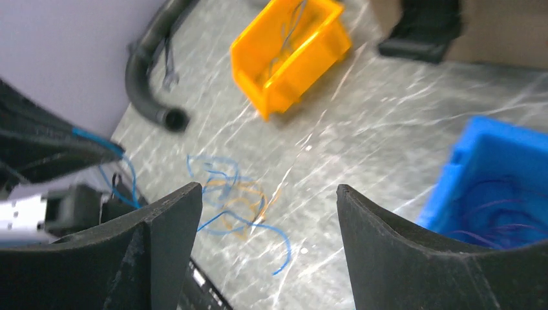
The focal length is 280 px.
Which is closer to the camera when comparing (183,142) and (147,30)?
(183,142)

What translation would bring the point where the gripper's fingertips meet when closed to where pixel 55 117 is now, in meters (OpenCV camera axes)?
(-0.191, -0.051, 0.095)

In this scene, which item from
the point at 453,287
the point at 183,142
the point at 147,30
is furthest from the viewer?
the point at 147,30

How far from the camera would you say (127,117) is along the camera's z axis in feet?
2.277

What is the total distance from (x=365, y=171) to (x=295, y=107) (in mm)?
152

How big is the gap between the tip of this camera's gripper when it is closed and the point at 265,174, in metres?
0.289

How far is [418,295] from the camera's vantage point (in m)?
0.062

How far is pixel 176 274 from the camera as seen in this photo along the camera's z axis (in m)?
0.111

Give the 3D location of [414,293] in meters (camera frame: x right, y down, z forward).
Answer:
(0.031, 0.032, 0.063)

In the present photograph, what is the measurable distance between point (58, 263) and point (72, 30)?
29.09 inches

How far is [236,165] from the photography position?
1.546ft

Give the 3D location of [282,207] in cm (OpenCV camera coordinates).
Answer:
(0.4, 7.8, 40.7)

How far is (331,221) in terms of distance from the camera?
36.4cm

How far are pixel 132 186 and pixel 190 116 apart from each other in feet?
0.671

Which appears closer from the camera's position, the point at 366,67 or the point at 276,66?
the point at 366,67

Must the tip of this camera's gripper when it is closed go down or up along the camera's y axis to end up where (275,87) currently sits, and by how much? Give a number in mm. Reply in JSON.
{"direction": "up", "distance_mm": 110}

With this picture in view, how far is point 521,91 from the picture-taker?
0.297 metres

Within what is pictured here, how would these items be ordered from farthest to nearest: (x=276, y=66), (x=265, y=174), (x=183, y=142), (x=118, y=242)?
1. (x=183, y=142)
2. (x=276, y=66)
3. (x=265, y=174)
4. (x=118, y=242)

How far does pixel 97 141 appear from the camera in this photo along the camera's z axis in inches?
10.01

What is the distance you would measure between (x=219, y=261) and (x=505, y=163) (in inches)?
15.18

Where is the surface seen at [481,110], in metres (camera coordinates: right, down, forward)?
(0.227, -0.049, 0.311)

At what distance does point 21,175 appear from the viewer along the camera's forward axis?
0.240m

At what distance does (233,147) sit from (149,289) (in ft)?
1.323

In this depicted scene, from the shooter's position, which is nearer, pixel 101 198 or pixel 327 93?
pixel 327 93

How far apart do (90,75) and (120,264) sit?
74.4 centimetres

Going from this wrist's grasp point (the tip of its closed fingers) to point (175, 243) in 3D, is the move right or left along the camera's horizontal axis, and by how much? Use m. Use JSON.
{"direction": "left", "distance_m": 0.035}

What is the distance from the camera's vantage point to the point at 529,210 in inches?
10.42
